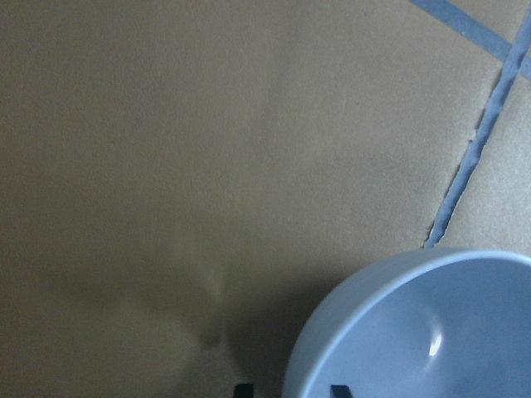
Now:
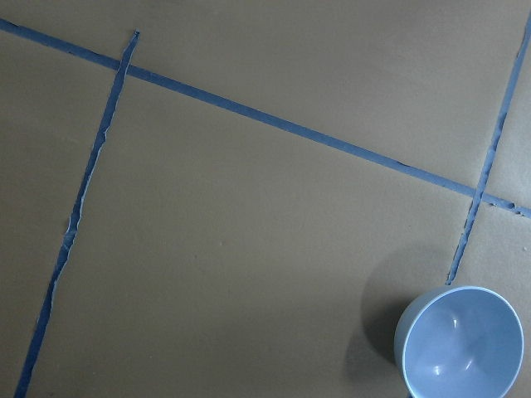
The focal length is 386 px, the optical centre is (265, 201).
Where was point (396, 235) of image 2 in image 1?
[325, 119]
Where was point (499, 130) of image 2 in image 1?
out of view
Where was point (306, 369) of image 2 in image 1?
out of view
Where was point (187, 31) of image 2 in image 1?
out of view
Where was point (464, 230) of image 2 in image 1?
[475, 135]
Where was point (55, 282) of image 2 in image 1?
out of view
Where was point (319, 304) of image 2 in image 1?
[113, 268]
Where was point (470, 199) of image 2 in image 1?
[499, 64]
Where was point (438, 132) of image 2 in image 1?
out of view
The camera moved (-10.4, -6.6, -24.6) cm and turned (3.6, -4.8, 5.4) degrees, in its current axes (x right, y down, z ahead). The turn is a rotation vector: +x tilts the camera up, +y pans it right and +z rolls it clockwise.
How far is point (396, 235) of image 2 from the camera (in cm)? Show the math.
Match in image 1: (325, 119)
Lens distortion: small
Corrected for the turn = (325, 119) rotated by (-3.6, 4.8, -5.4) degrees = (351, 136)
Disparity in y = 136 - 235 = -99 px
Pixels from centre = 136 - 201 = -65 px
Depth = (focal length * move down - pixels from centre * move ahead) / disparity = (386 * (-6.6) - (-65) * (-24.6)) / (-99) = (-2547.6 - 1599) / (-99) = -4146.6 / (-99) = 41.9 cm
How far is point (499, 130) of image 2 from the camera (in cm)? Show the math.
Match in image 1: out of view, so can't triangulate
Depth by eye ~ 43.7 cm
